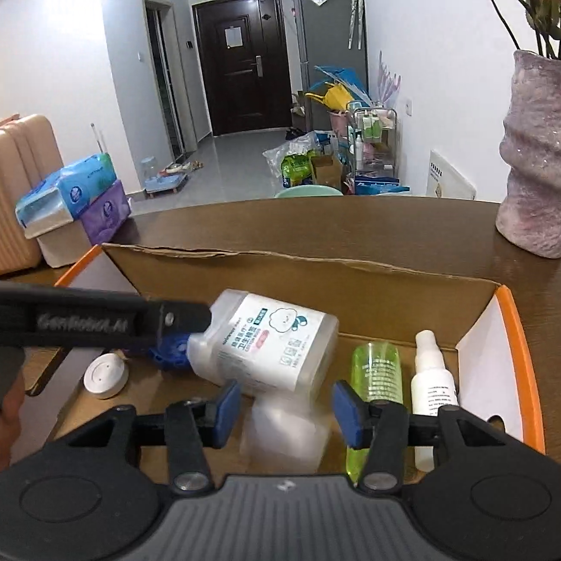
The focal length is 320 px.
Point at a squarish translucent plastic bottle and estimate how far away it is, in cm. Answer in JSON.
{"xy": [269, 341], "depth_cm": 18.8}
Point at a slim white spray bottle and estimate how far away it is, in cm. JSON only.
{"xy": [433, 380], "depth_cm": 17.7}
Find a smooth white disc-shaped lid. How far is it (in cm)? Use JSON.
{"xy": [105, 376], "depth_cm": 21.8}
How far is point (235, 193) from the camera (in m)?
2.44
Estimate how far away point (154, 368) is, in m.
0.23
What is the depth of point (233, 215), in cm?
41.2
